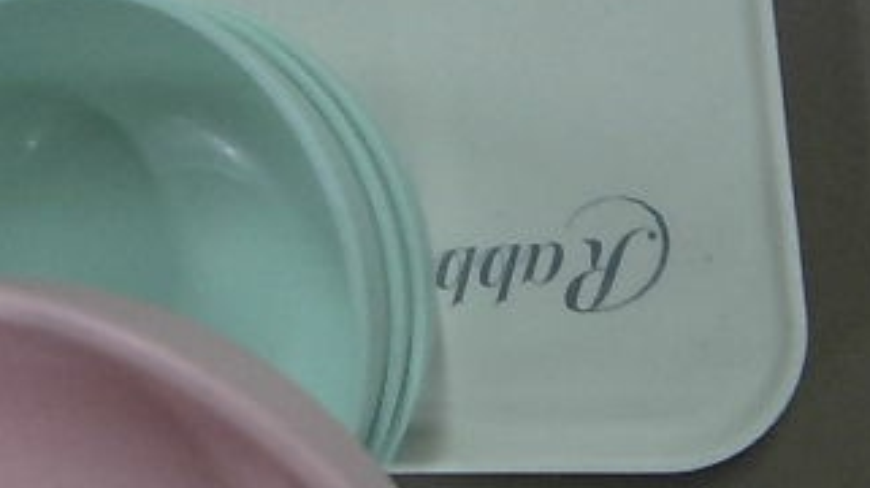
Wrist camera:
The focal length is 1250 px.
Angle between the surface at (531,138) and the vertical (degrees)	90°
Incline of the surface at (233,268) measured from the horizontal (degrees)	6°
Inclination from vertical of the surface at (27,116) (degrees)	31°
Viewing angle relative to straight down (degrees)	20°
